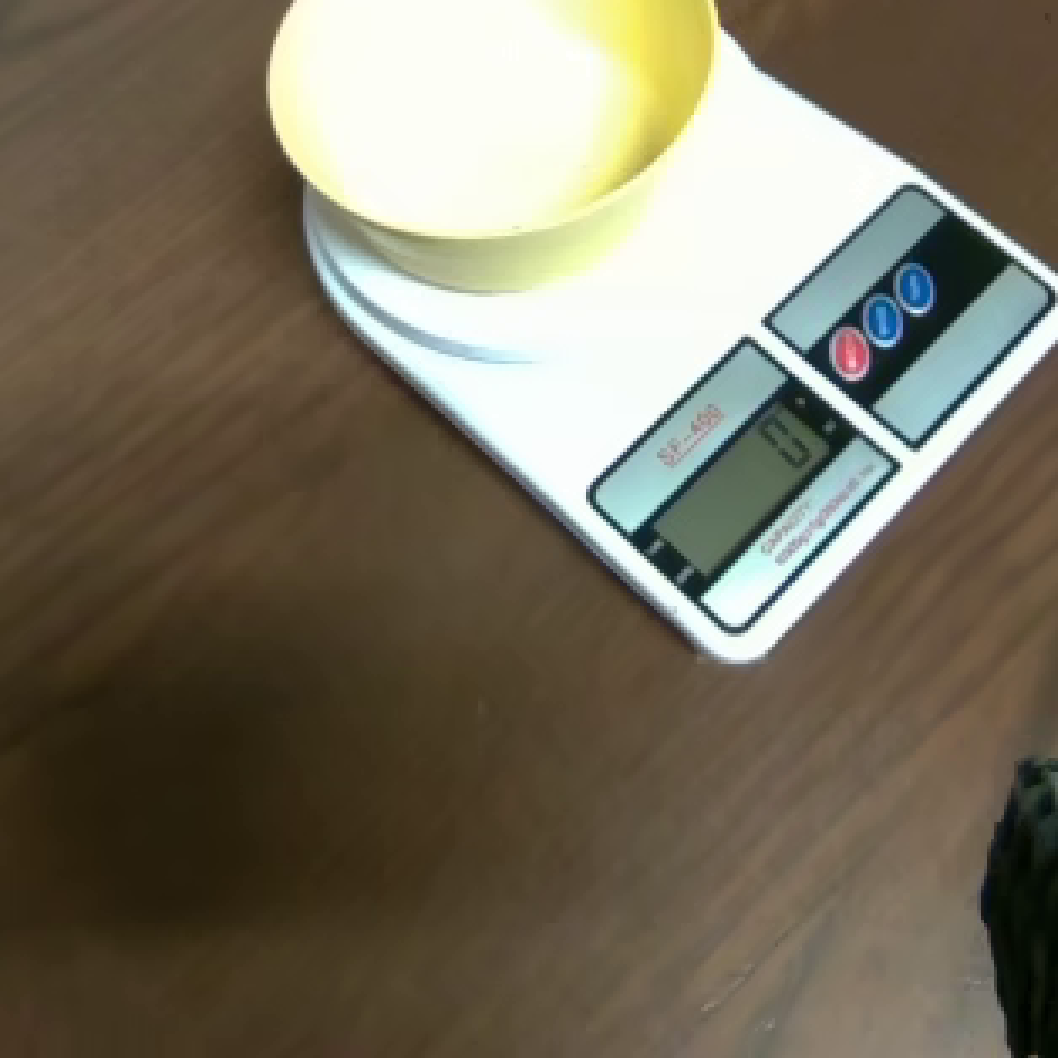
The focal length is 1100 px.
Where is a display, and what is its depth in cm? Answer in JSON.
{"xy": [773, 456], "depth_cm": 29.6}
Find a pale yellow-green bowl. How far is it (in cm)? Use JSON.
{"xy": [496, 42], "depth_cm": 33.3}
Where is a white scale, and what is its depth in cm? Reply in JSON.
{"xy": [722, 395], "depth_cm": 30.3}
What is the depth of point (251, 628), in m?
0.31
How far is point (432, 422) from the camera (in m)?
0.33
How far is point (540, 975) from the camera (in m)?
0.26
